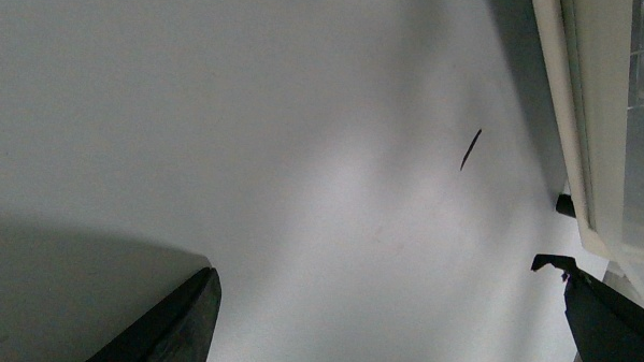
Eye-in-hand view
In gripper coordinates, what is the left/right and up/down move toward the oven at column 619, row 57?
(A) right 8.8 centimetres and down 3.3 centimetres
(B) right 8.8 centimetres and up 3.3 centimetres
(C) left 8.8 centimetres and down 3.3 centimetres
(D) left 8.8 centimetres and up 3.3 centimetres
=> (B)
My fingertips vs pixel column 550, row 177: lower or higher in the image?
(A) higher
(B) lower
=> (B)
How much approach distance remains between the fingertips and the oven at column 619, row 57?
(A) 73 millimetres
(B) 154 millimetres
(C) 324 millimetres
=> (A)
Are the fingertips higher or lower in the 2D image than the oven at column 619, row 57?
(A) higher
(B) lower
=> (B)
